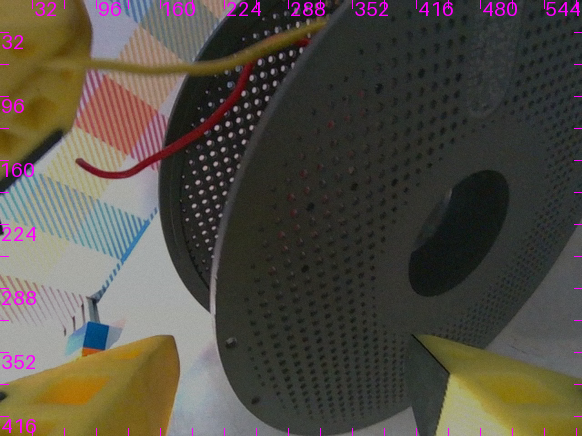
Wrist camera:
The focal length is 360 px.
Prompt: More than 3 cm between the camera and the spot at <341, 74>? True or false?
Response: True.

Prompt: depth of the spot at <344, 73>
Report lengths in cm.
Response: 8.6 cm.

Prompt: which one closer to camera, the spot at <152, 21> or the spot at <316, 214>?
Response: The spot at <316, 214>.

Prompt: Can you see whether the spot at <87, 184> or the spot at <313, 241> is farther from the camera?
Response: The spot at <87, 184>.

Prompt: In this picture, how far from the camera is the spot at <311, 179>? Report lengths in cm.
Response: 9.5 cm.

